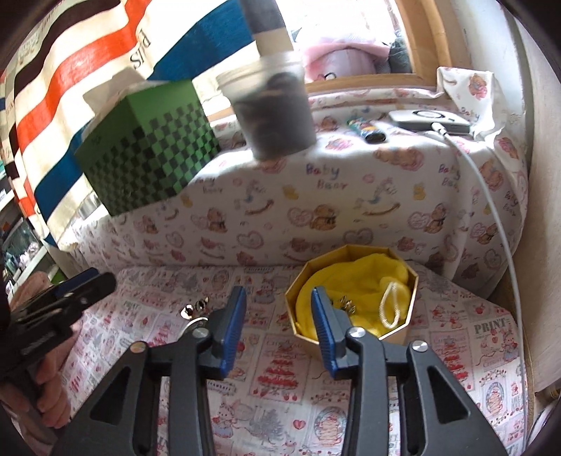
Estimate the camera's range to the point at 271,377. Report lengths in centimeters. 17.2 centimeters
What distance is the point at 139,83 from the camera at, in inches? 6.4 inches
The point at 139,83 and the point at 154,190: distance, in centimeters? 13.7 centimeters
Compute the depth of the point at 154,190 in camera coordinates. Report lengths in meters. 0.218 meters
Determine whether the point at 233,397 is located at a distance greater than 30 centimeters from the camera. no
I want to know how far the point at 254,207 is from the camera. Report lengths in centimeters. 23.7 centimeters
